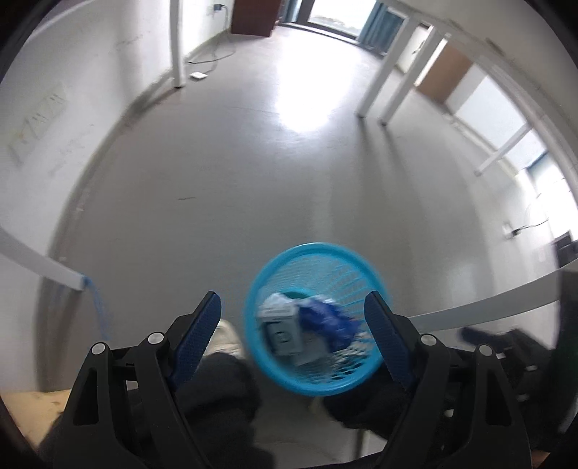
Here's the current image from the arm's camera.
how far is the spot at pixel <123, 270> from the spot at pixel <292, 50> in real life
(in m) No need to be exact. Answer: 1.85 m
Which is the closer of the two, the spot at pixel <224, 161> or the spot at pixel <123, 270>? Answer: The spot at pixel <123, 270>.
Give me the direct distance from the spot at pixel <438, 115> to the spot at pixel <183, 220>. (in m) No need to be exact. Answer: It comes to 2.17 m.
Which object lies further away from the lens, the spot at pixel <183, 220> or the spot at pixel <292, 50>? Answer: Probably the spot at pixel <292, 50>.
